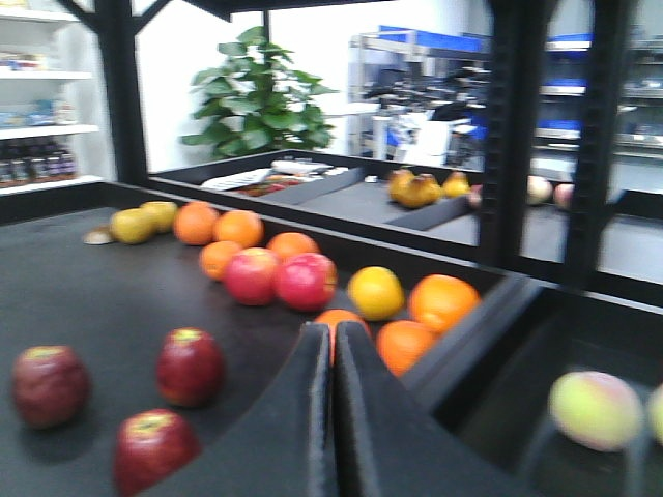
Seen from the camera, the spot at pixel <260, 112> lies at a depth of 277.9 centimetres.
The spot at pixel <584, 445> lies at roughly 52.3 centimetres from the camera.
Measured from the camera, the spot at pixel <442, 209> is 131.2 centimetres away.
From the lens, the spot at pixel <23, 328> is about 73.9 centimetres away.
Seen from the camera, the spot at pixel <182, 237> lies at a depth of 108.9 centimetres.
The spot at pixel <299, 275> has a depth from the camera of 76.3 centimetres.
From the lens, the spot at pixel <323, 366> is about 9.5 centimetres away.
